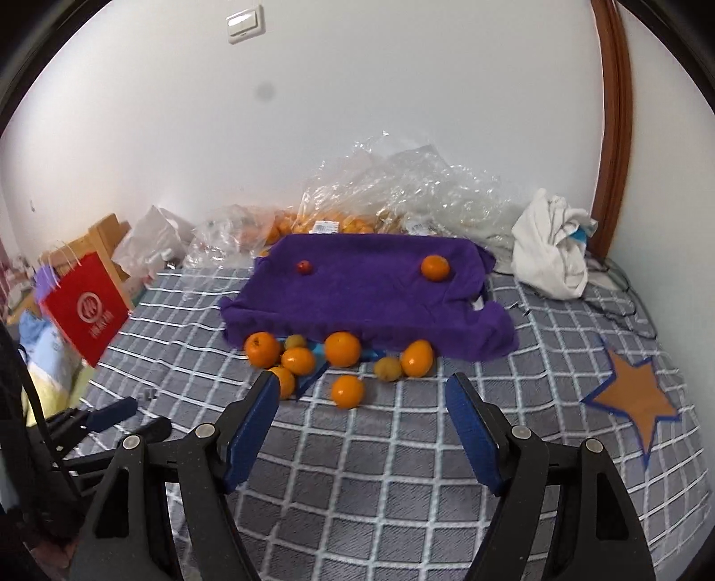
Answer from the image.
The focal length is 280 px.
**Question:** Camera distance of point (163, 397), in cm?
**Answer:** 26.8

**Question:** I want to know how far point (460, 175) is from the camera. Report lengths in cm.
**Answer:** 44.7

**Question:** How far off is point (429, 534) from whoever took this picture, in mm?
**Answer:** 157

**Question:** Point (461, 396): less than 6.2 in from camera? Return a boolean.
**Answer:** true

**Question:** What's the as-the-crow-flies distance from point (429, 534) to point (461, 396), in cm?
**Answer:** 16.1

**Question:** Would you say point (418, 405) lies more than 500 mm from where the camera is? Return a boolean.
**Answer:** false

